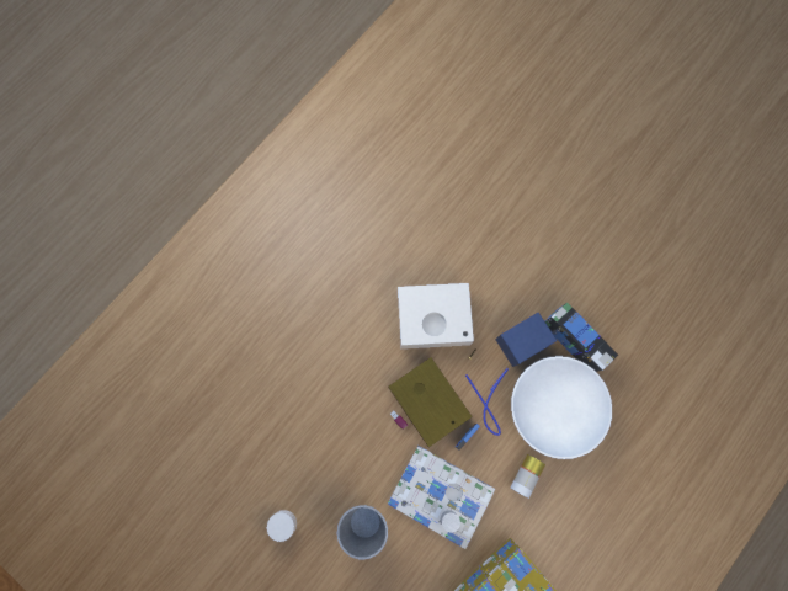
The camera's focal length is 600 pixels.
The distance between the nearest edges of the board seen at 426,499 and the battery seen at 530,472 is 2.4cm.
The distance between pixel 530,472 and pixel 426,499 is 17.2cm.
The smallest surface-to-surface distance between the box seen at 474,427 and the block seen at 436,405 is 1.3cm.
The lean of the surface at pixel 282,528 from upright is 90°.
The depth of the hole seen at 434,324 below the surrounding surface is 1.8cm.
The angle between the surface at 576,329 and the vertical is 89°.
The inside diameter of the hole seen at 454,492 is 2.9cm.
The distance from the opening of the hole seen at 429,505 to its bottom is 0.5cm.
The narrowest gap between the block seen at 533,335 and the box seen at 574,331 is 1.1cm.
